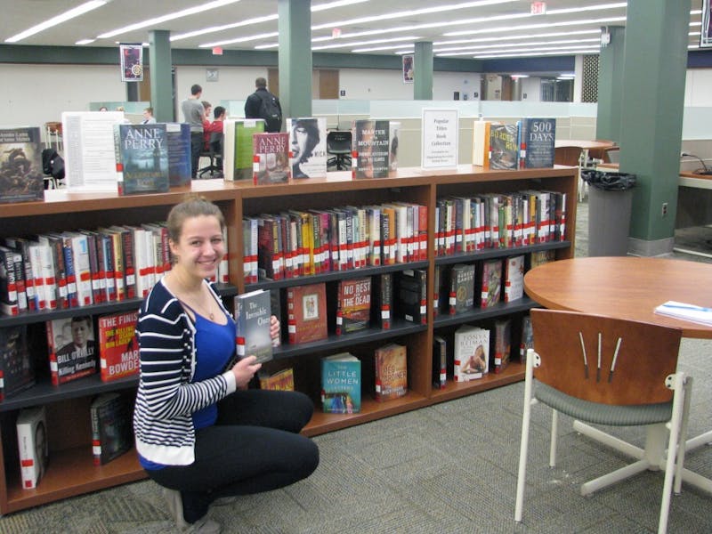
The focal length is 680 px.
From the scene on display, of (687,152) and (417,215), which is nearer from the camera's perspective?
(417,215)

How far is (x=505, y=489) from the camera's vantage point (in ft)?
8.08

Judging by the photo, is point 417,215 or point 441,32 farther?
point 441,32

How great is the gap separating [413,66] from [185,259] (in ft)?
55.3

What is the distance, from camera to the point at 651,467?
8.45ft

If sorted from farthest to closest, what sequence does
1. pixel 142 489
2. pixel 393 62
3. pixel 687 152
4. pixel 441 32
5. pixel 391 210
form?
pixel 393 62, pixel 441 32, pixel 687 152, pixel 391 210, pixel 142 489

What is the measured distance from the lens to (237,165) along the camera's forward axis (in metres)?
2.75

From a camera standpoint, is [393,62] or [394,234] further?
[393,62]

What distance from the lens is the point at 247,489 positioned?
82.8 inches

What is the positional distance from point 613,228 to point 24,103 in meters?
17.4

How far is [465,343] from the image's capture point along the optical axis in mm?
3367

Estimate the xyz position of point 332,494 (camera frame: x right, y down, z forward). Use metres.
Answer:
(-0.08, 0.81, 2.45)

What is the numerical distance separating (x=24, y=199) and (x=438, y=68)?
2199cm

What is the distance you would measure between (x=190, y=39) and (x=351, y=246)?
1549cm

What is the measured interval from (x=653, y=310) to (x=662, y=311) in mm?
42

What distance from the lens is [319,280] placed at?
2.88 metres

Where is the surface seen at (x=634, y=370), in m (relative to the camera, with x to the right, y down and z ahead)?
(0.80, 0.30, 1.98)

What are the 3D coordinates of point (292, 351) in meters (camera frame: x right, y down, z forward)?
(-0.27, 0.36, 2.87)

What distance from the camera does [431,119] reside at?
3.17m

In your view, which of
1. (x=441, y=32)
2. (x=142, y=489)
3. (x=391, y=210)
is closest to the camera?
(x=142, y=489)

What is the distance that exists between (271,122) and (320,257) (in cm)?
673

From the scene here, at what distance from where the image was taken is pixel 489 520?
7.47ft

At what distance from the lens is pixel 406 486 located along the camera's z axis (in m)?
2.50
